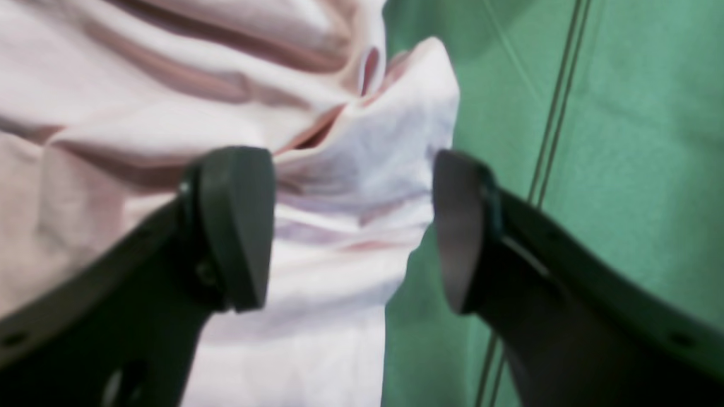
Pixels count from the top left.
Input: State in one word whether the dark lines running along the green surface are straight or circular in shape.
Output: Straight
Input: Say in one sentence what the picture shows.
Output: The picture shows a gripper's two dark fingers above a wrinkled, pale pink cloth on a green surface.
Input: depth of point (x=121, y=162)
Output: 18.2 centimeters.
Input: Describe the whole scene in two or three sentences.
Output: A pale pink, crumpled cloth lies over the left part of a green surface that has thin dark lines running along it. Two dark gripper fingers reach in from the bottom corners, with one over the cloth and the other mostly over the green surface.
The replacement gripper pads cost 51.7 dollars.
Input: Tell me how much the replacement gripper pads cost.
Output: The replacement gripper pads cost 51.7 dollars.
